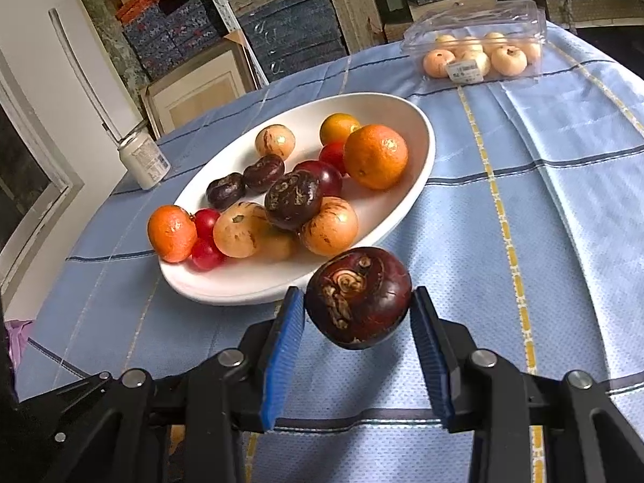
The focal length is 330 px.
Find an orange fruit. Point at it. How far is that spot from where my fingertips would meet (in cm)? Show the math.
Where the fingertips would meet: at (358, 305), depth ≈ 12.9 cm
Orange fruit: at (374, 150), depth ≈ 22.4 cm
Ahead = object depth - fingertip depth = 22.4 - 12.9 = 9.5 cm
Right of the fingertips ≈ 1.2 cm
Down from the fingertips ≈ -8.1 cm
Total distance = sqrt(ahead^2 + right^2 + down^2) = sqrt(9.5^2 + 1.2^2 + (-8.1)^2) = 12.5 cm
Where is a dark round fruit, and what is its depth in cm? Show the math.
Position in the image: (359, 293)
Edges: (317, 327), (403, 266)
Size in pixels = sqrt((403 - 317)^2 + (327 - 266)^2) = 105 px
True size ≈ 3.9 cm
Distance = focal length * true size / size in pixels = 330 * 3.9 / 105 = 12.3 cm
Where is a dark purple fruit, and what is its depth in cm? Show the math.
Position in the image: (267, 170)
Edges: (246, 185), (283, 160)
Size in pixels = sqrt((283 - 246)^2 + (185 - 160)^2) = 45 px
True size ≈ 4.3 cm
Distance = focal length * true size / size in pixels = 330 * 4.3 / 45 = 31.5 cm
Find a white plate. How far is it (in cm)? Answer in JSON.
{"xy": [243, 281], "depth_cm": 22.8}
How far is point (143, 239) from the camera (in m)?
0.361
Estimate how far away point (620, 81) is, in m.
0.251
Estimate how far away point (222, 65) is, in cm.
121.6
